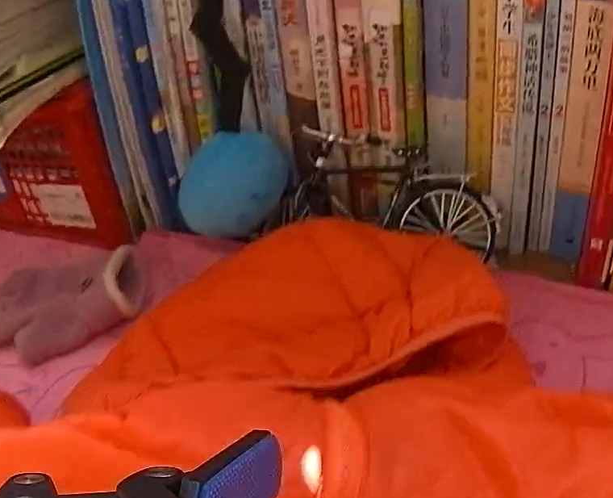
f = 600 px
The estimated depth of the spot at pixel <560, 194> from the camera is 36 cm.
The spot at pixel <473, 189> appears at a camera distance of 38 cm.
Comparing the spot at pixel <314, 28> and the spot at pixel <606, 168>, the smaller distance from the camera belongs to the spot at pixel <606, 168>.
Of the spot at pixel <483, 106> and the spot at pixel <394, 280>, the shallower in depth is the spot at pixel <394, 280>.
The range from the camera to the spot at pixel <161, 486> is 9 cm.
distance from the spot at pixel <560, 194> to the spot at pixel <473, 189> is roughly 6 cm
